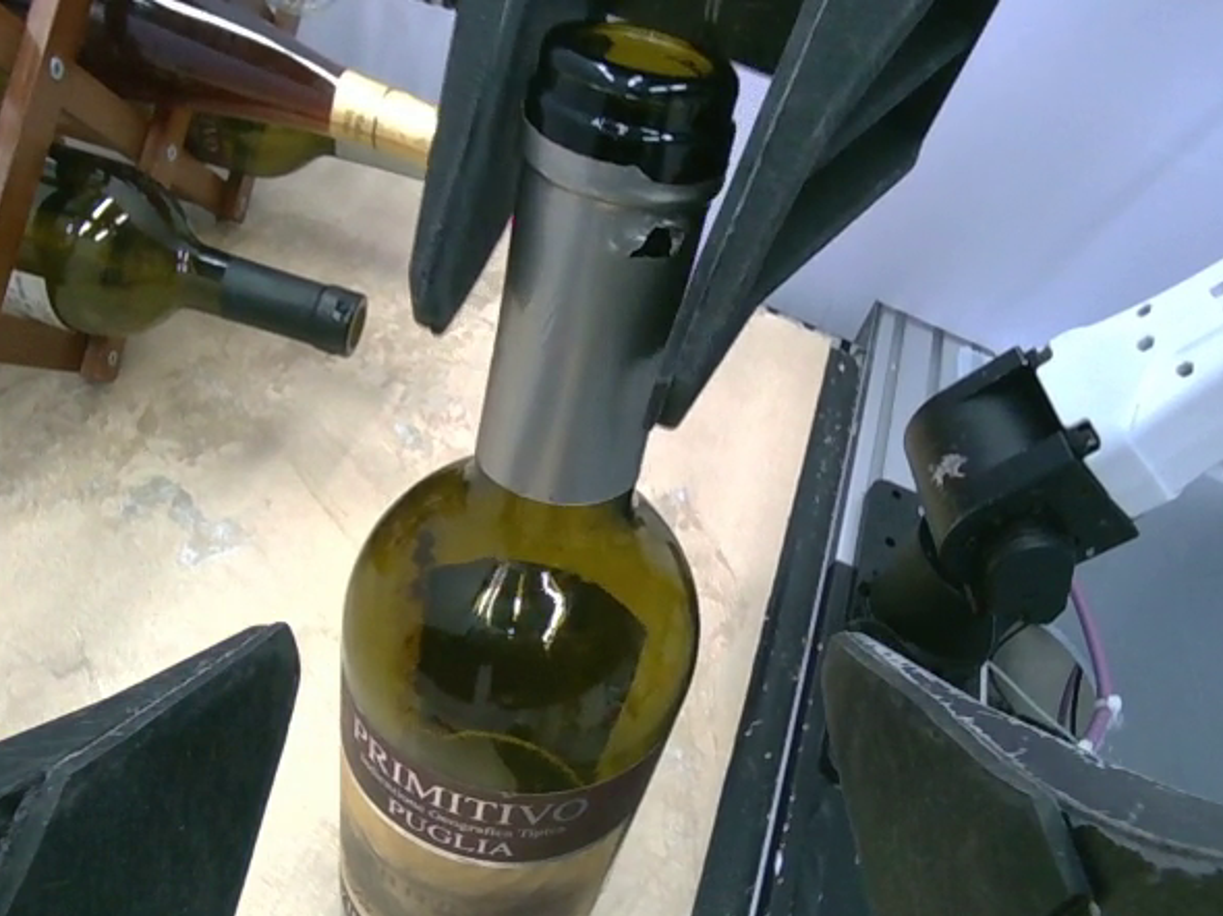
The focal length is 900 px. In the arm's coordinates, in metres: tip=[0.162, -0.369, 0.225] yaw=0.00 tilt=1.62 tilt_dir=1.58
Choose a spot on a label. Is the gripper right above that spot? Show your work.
Label: at (496, 827)
Spot straight below the gripper: (541, 698)
Gap right in the picture ≈ -0.002 m
Gap up in the picture ≈ -0.010 m
Picture right, in the arm's axes = (cos(yaw), sin(yaw)) = (cos(0.00), sin(0.00)) = (1.000, 0.000)
Picture up, in the arm's axes = (-sin(yaw), cos(yaw)) = (0.000, 1.000)
Move = gap right × picture right + gap up × picture up = -0.002 × (1.000, 0.000) + (-0.010) × (0.000, 1.000) = (-0.002, -0.010) m
Goal = tip + move = (0.162, -0.369) + (-0.002, -0.010) = (0.160, -0.379) m
Distance to move = √((-0.002)² + (-0.010)²) = 0.010 m
Lined up (within 0.02 m)? 0.010 < 0.02, so yes
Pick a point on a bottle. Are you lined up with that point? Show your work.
Bottle: at (521, 631)
Spot straight below the gripper: (541, 698)
Gap right in the picture ≈ -0.005 m
Gap up in the picture ≈ 0.008 m
Picture right, in the arm's axes = (cos(yaw), sin(yaw)) = (cos(0.00), sin(0.00)) = (1.000, 0.000)
Picture up, in the arm's axes = (-sin(yaw), cos(yaw)) = (0.000, 1.000)
Move = gap right × picture right + gap up × picture up = -0.005 × (1.000, 0.000) + 0.008 × (0.000, 1.000) = (-0.005, 0.008) m
Goal = tip + move = (0.162, -0.369) + (-0.005, 0.008) = (0.157, -0.361) m
Distance to move = √((-0.005)² + 0.008²) = 0.009 m
Lined up (within 0.02 m)? 0.009 < 0.02, so yes
